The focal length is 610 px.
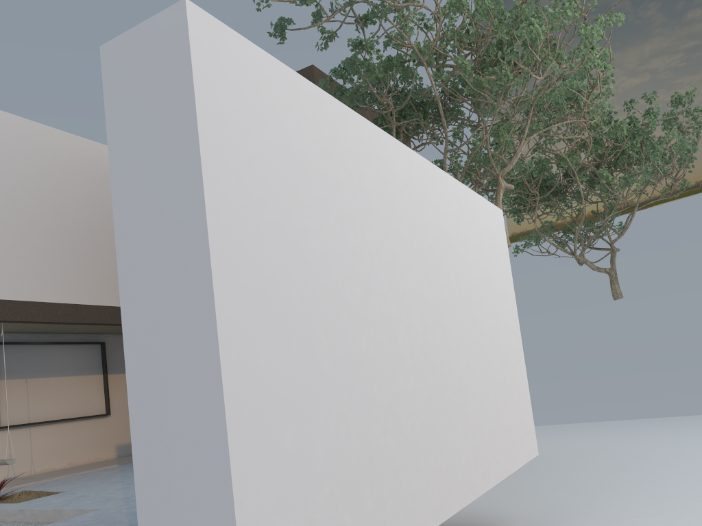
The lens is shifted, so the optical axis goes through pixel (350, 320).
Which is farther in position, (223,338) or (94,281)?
(94,281)

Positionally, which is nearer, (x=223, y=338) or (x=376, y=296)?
(x=223, y=338)

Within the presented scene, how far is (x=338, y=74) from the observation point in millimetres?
8241

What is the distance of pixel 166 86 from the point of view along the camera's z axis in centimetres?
229

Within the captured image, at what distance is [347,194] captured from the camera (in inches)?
123

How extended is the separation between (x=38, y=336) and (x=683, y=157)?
12816mm

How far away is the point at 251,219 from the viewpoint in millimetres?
2395

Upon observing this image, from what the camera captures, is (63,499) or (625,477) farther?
(625,477)

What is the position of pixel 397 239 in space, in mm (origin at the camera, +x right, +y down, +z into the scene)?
(280, -481, 3603)

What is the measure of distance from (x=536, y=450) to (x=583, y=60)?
16.5 feet

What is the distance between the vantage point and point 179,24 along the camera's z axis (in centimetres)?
226

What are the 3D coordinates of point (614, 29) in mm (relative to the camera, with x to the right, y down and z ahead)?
(7874, -8682, 18080)

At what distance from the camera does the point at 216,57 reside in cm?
236

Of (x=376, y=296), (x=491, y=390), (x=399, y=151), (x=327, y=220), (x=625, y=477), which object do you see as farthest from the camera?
(x=625, y=477)

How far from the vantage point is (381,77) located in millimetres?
7204

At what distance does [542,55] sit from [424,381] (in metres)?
5.20

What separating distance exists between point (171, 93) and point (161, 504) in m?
1.53

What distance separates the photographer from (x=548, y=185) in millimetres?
14115

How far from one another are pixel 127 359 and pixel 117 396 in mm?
9142

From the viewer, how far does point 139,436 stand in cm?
230

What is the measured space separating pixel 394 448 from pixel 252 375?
117cm

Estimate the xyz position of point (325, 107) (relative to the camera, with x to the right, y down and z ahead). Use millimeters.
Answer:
(-130, -1081, 3069)

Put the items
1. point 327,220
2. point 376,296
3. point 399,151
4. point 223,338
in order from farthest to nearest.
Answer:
point 399,151 > point 376,296 > point 327,220 > point 223,338
